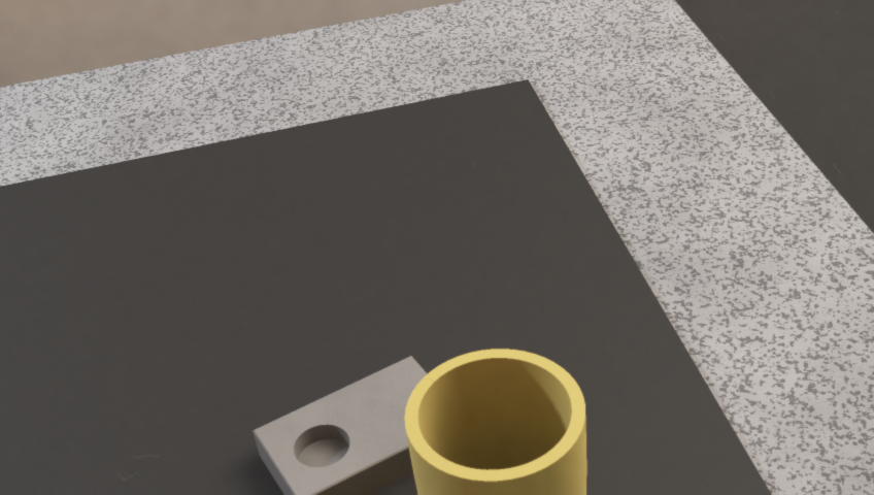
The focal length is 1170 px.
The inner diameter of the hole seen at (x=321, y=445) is 2 cm.
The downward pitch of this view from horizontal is 38 degrees.
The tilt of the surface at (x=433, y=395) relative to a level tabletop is 90 degrees.
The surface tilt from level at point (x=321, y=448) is 0 degrees.
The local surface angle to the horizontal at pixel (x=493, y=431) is 88 degrees.
